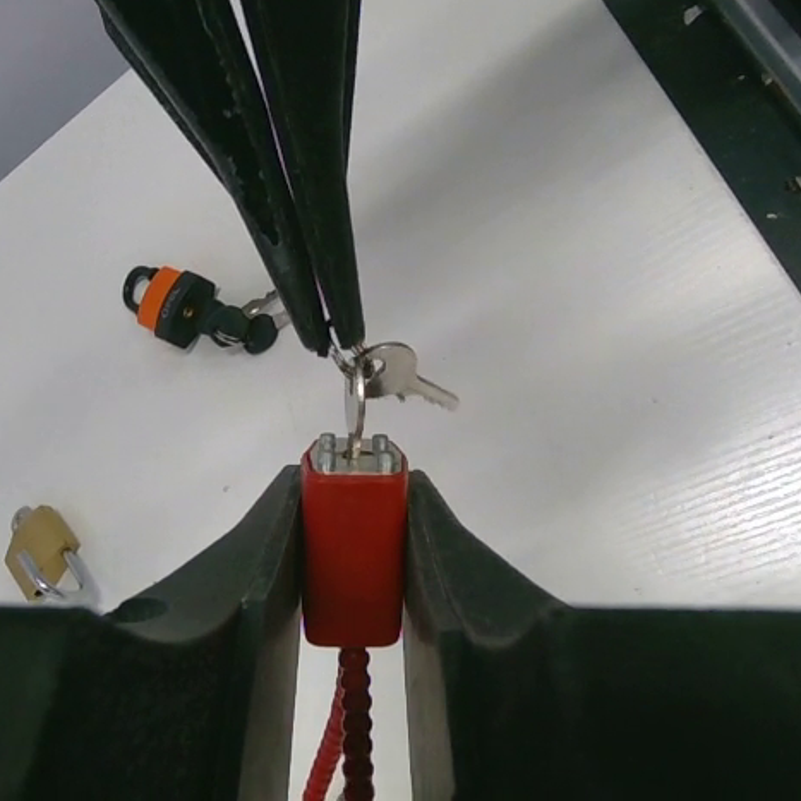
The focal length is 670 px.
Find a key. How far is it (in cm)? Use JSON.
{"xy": [393, 376], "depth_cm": 12.2}
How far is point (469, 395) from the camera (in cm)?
32.3
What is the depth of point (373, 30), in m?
0.409
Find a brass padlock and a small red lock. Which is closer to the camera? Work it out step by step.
Brass padlock: at (43, 551), depth ≈ 42.4 cm
Small red lock: at (352, 496), depth ≈ 10.9 cm
Comparison: 10.9 < 42.4
Answer: small red lock
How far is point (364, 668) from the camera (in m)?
0.116
